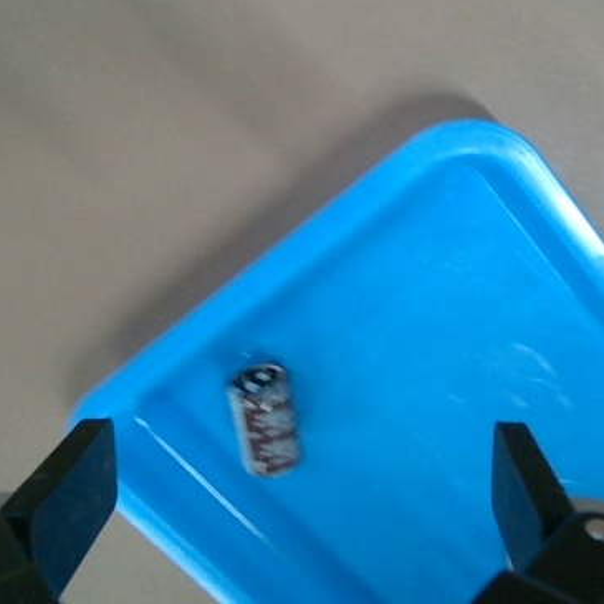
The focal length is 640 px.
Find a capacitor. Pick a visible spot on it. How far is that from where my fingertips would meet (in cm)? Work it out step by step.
Where the fingertips would meet: pixel (304, 456), depth ~ 16.4 cm
Capacitor: pixel (260, 393), depth ~ 29.6 cm
Forward = object depth - fingertip depth = 29.6 - 16.4 = 13.2 cm
Right of the fingertips ~ -2.8 cm
Down from the fingertips ~ 2.1 cm
Total distance = sqrt(forward**2 + right**2 + down**2) = sqrt(13.2**2 + (-2.8)**2 + 2.1**2) = 13.7 cm
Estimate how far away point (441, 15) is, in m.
0.271
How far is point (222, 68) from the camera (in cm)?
28.0
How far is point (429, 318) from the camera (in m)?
0.309
